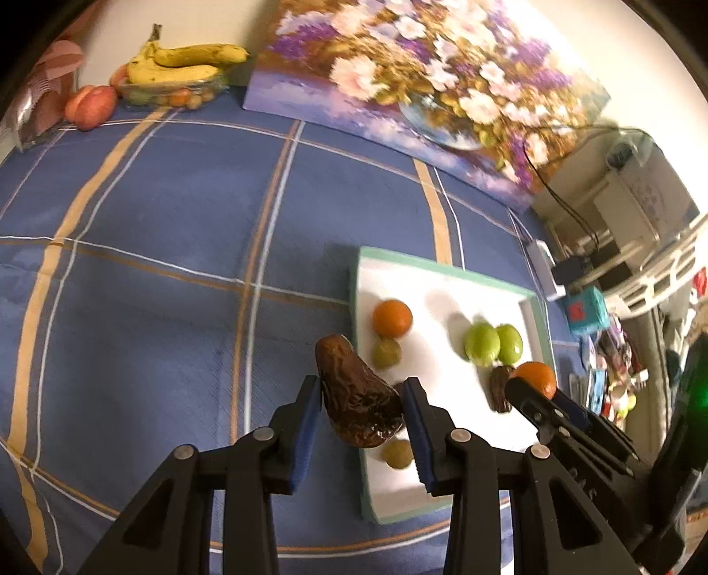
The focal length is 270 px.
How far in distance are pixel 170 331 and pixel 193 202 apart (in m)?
0.127

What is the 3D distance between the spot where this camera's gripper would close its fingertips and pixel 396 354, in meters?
0.089

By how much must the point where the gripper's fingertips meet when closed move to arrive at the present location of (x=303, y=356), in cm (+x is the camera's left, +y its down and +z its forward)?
(4.1, 0.0, 7.3)

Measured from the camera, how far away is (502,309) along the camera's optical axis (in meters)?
0.326

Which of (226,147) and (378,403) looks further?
(226,147)

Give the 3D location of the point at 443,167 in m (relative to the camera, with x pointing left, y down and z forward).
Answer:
(-0.148, -0.249, 0.406)

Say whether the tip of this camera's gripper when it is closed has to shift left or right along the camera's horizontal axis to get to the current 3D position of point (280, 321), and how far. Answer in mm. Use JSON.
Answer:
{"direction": "left", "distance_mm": 60}

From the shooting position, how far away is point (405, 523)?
173 millimetres

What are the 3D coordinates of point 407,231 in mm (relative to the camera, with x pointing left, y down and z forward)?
(-57, -93, 301)

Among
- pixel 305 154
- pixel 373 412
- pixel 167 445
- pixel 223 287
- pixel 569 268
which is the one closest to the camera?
pixel 373 412

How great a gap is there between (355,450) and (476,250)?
299 mm

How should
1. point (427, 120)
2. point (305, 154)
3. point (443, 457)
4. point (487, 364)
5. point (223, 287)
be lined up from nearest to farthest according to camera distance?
point (443, 457) < point (223, 287) < point (487, 364) < point (305, 154) < point (427, 120)

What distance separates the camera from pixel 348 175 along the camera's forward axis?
0.995ft

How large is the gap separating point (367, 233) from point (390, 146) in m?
0.210

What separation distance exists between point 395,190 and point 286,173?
14.0 centimetres

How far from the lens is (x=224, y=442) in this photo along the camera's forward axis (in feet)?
0.508

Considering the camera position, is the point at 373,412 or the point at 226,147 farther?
the point at 226,147

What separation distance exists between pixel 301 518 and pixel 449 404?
0.166 meters

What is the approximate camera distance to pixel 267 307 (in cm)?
20.6

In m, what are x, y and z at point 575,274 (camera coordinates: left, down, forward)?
(-0.374, -0.063, 0.356)

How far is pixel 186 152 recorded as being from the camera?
22.4cm

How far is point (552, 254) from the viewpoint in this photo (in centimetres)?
51.8

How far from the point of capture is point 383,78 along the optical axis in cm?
27.7

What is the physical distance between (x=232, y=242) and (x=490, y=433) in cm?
31.6

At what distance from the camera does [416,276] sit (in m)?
0.275

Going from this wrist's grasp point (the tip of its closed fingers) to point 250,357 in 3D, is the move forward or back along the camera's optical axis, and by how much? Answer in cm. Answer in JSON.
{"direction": "forward", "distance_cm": 5.6}

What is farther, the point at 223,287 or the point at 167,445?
the point at 223,287
